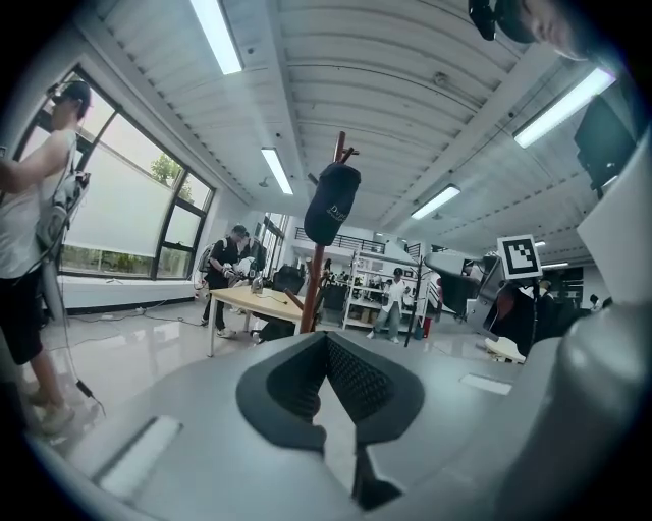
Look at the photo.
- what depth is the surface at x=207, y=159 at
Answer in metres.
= 2.12
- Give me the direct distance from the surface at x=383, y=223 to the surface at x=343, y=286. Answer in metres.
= 1.91
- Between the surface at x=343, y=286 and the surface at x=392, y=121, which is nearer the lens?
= surface at x=392, y=121
